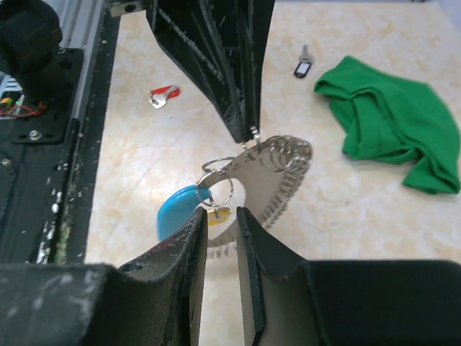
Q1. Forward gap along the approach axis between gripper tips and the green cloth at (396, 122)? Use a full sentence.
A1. The axial distance from the jaws to the green cloth is 23.4 centimeters.

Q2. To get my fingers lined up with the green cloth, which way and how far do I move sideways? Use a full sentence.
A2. Seen from the wrist camera, the green cloth is offset from the fingertips by 24.1 centimeters right.

